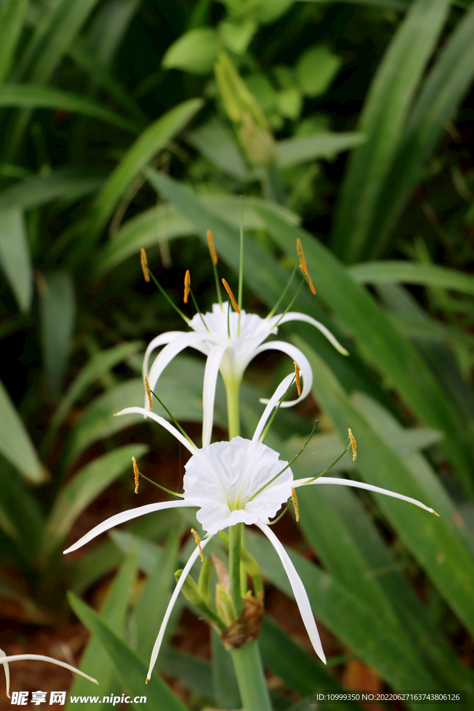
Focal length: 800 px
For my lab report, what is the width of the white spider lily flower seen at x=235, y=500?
18 centimetres

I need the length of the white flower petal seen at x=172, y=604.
7 centimetres

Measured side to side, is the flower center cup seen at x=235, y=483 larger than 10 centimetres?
no

